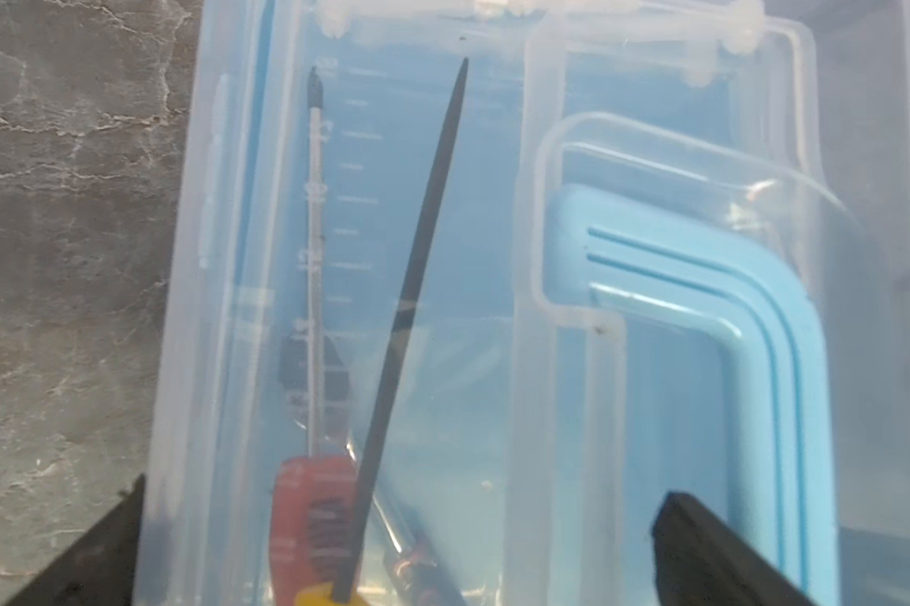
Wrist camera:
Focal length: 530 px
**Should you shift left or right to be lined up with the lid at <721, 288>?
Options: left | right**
right

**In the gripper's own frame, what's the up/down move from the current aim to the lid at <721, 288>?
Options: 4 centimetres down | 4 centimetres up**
4 centimetres up

